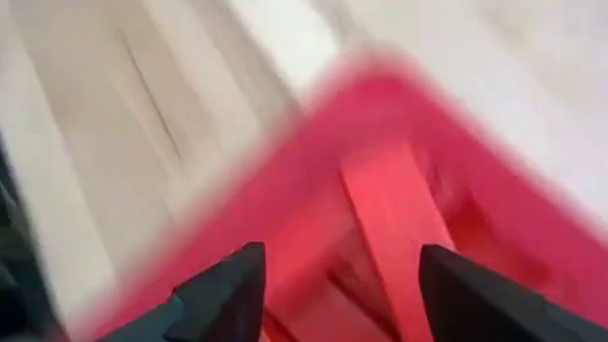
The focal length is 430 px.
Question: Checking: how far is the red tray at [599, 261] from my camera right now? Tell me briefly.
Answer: Somewhere near 6.6 in.

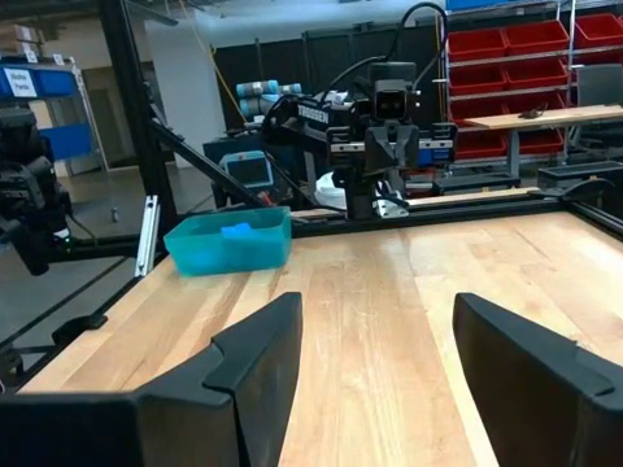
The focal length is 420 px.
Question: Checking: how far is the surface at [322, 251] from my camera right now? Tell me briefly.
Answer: Somewhere near 27.2 in.

